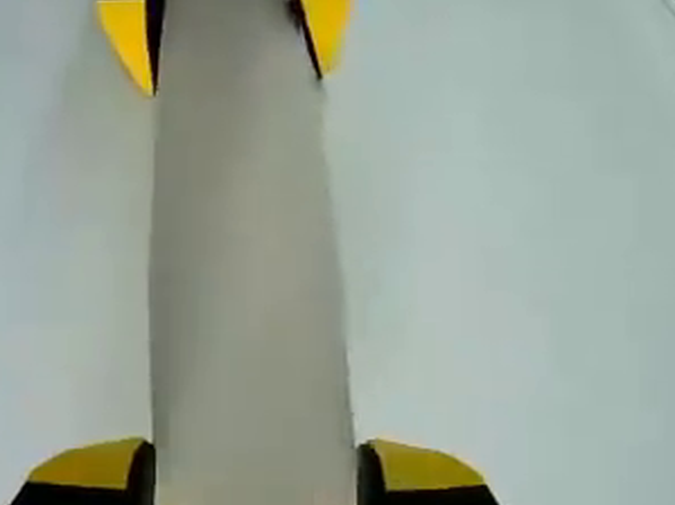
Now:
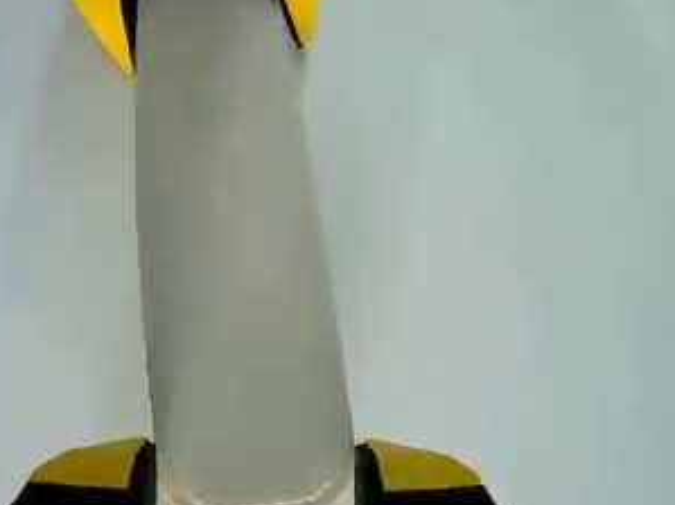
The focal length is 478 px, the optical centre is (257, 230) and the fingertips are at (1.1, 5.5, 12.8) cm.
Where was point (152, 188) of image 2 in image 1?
[174, 206]
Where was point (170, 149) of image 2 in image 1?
[195, 169]
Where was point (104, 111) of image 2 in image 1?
[122, 127]
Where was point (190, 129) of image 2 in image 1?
[217, 150]
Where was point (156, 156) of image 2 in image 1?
[180, 175]
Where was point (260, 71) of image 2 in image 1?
[281, 98]
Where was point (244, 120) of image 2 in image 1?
[272, 144]
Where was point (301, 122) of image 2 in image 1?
[321, 152]
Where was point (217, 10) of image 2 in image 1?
[241, 35]
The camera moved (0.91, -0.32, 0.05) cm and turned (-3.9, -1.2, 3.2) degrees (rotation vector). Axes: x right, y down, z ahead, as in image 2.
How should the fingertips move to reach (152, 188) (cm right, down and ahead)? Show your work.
In image 1: (174, 206)
Lens distortion: small
With the camera's turn undone = (174, 206) rotated by (3.9, 1.2, -3.2) degrees = (182, 178)
Parallax in x = 182 - 152 = 30 px
Pixels from centre = 182 - 257 = -75 px
Depth = (focal length · move right - pixels from centre · move ahead) / parallax = (478 · 0.91 - (-75) · 0.05) / 30 = (434.98 - (-3.75)) / 30 = 438.73 / 30 = 14.6 cm
Right of the camera = (x - centre x) · depth / focal length = (152 - 257) · 14.6 / 478 = -3.2 cm
Down from the camera = (y - centre y) · depth / focal length = (188 - 230) · 14.6 / 478 = -1.3 cm
Offset = (right, down, depth) - fingertips = (-3.2, -1.3, 14.6) - (1.1, 5.5, 12.8) = (-4.3, -6.8, 1.8) cm
Between the fingers? no
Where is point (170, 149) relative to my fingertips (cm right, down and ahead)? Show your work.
In image 1: (195, 169)
Lens distortion: small
With the camera's turn undone = (195, 169) rotated by (3.9, 1.2, -3.2) degrees = (200, 139)
Parallax in x = 200 - 170 = 30 px
Pixels from centre = 200 - 257 = -57 px
Depth = (focal length · move right - pixels from centre · move ahead) / parallax = (478 · 0.91 - (-57) · 0.05) / 30 = (434.98 - (-2.85)) / 30 = 437.83 / 30 = 14.6 cm
Right of the camera = (x - centre x) · depth / focal length = (170 - 257) · 14.6 / 478 = -2.7 cm
Down from the camera = (y - centre y) · depth / focal length = (149 - 230) · 14.6 / 478 = -2.5 cm
Offset = (right, down, depth) - fingertips = (-2.7, -2.5, 14.6) - (1.1, 5.5, 12.8) = (-3.8, -8.0, 1.8) cm
Between the fingers? no
